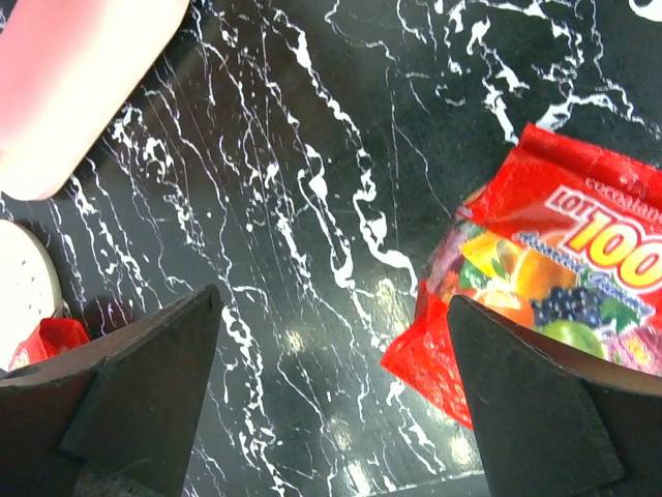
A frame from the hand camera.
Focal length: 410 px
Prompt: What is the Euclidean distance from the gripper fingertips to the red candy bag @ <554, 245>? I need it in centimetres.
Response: 13.9 centimetres

